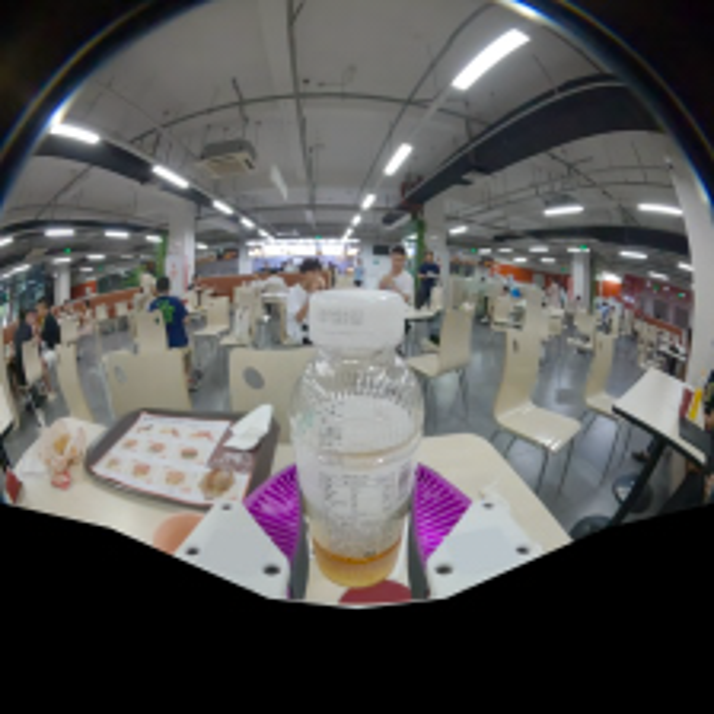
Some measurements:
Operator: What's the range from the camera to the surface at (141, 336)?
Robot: 5.8 ft
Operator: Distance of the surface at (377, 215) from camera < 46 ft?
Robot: yes
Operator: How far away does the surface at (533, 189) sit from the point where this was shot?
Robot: 14.5 ft
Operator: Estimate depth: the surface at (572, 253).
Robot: 19.6 ft
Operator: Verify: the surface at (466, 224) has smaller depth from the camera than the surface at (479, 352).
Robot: no
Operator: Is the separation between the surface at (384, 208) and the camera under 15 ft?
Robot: no
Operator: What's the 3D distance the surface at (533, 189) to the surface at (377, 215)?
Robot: 15.2 ft
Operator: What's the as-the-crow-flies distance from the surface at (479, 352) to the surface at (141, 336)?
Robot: 15.0 ft
